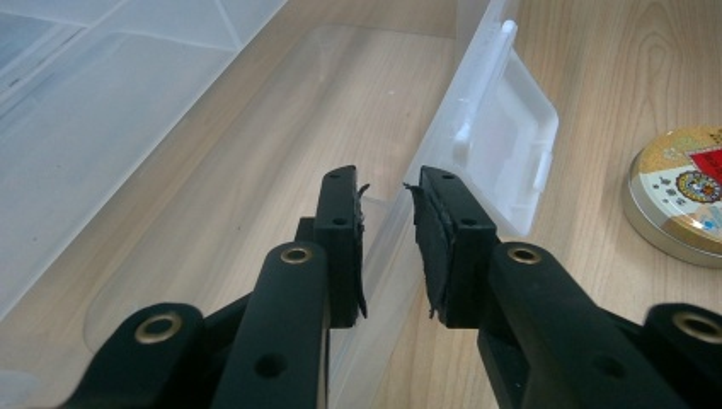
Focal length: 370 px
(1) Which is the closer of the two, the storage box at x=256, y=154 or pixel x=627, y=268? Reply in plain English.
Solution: pixel x=627, y=268
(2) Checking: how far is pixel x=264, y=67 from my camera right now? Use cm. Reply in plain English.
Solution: 31.5 cm from the camera.
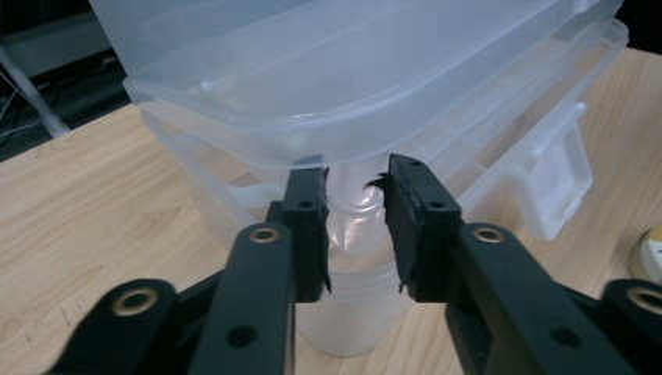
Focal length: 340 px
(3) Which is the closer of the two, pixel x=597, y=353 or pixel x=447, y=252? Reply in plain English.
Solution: pixel x=597, y=353
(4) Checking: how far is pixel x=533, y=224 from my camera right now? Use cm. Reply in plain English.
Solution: 19.8 cm from the camera.
